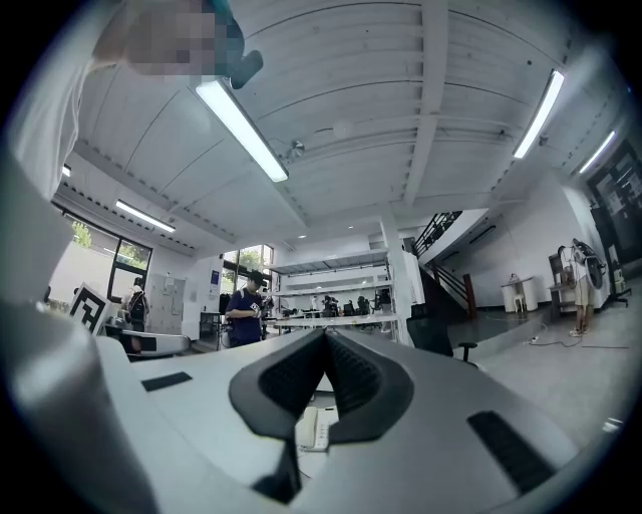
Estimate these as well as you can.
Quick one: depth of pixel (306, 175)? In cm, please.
194.0 centimetres or so.

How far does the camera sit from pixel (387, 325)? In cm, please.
Estimated at 458.8 centimetres.

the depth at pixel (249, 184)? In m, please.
I'd estimate 1.951 metres.

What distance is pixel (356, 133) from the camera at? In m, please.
Roughly 1.388 metres from the viewpoint.

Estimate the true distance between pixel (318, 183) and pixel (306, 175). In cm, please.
Best guess: 23.0 centimetres.

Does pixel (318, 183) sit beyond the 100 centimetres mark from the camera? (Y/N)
Y.

